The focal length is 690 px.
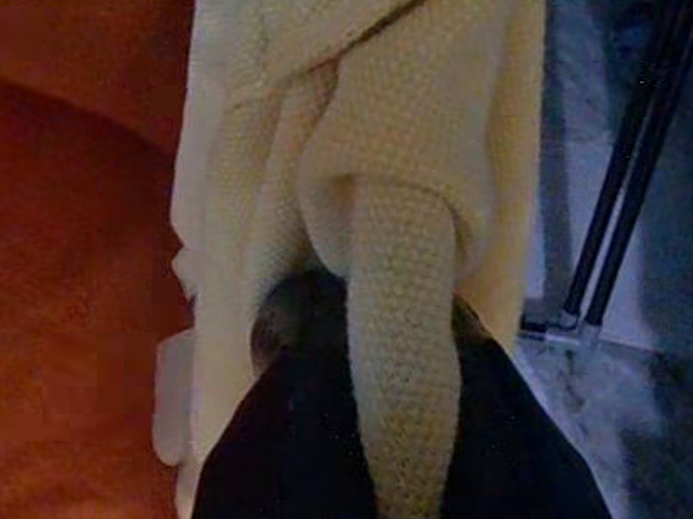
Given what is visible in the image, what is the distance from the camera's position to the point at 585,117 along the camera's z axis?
0.92 metres

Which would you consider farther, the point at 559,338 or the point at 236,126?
the point at 559,338

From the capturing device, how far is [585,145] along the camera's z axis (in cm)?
89.6

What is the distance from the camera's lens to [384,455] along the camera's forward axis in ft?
0.20

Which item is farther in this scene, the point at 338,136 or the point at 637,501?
the point at 637,501

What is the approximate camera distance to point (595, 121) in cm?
91.1

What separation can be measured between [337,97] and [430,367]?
31 mm

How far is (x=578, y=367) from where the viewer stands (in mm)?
765

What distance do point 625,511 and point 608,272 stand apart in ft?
0.79

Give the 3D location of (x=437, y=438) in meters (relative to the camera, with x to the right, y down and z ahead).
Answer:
(0.008, 0.016, 0.062)

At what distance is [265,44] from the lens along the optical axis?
8.5 cm

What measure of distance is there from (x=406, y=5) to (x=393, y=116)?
0.01m

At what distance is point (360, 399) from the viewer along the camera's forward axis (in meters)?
0.06

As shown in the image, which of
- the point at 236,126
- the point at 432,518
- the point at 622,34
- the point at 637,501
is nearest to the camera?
the point at 432,518

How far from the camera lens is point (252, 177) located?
0.319 ft

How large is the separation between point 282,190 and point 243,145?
0.55 inches

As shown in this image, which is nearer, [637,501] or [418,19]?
[418,19]

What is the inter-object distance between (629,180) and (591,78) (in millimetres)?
355

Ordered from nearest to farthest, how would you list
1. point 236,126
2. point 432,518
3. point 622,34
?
point 432,518 < point 236,126 < point 622,34

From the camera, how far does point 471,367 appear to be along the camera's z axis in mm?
67

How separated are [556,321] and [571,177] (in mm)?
210

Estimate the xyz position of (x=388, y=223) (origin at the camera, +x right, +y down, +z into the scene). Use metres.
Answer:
(0.004, -0.003, 0.066)

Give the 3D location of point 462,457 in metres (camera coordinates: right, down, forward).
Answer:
(0.010, 0.018, 0.061)
